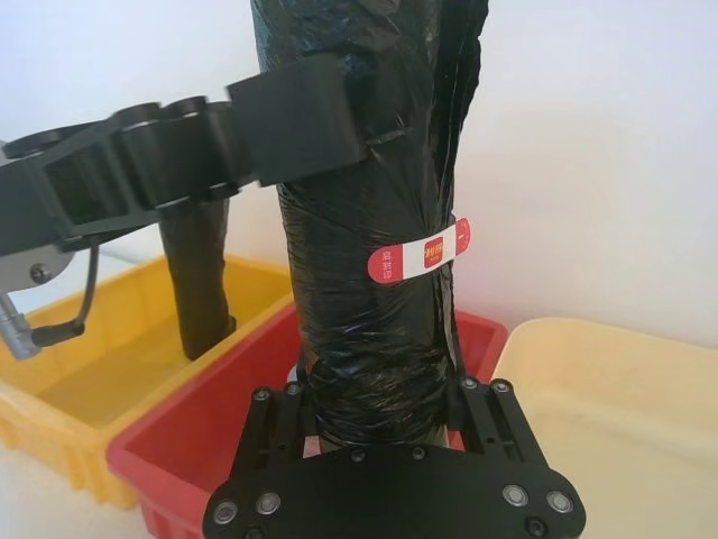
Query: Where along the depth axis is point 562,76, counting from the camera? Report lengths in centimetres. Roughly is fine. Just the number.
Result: 31
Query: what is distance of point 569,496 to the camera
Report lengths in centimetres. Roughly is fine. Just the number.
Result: 10
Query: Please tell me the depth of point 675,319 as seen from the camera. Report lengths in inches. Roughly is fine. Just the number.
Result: 13
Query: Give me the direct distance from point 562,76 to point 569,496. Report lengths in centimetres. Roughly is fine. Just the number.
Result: 30
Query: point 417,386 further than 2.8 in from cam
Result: yes
